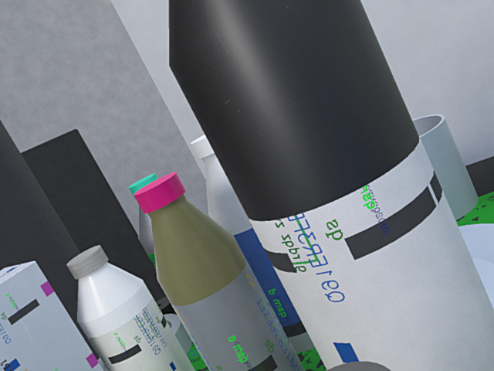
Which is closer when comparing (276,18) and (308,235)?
(276,18)

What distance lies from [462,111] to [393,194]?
23.21 inches

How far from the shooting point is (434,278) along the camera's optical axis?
0.717ft

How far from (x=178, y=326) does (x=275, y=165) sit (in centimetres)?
35.1

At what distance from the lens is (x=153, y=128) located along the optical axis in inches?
141.49

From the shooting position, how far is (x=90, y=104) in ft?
11.415

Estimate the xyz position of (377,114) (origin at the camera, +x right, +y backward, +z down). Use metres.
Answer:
(0.052, -0.208, -0.028)

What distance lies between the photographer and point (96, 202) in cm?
167.7

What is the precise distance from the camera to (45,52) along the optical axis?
3.382 meters

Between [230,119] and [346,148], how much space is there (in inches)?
1.86

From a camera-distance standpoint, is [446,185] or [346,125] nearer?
[346,125]

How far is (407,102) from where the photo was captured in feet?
2.475

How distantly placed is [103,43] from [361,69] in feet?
11.555

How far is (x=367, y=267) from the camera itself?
0.213m

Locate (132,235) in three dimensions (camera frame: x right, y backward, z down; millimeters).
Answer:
(-387, -1770, 168)

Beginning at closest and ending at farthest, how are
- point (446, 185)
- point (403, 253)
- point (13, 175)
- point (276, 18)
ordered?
point (276, 18)
point (403, 253)
point (446, 185)
point (13, 175)

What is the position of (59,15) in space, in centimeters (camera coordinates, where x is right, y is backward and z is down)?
(-120.8, -338.3, -109.4)

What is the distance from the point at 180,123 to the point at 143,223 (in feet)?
1.298

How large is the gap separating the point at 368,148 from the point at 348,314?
0.071 meters

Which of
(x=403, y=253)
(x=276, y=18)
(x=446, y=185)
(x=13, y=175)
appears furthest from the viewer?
(x=13, y=175)

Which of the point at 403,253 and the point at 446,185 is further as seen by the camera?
the point at 446,185

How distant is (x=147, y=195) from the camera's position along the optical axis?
0.315m

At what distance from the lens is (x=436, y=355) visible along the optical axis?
0.222 metres
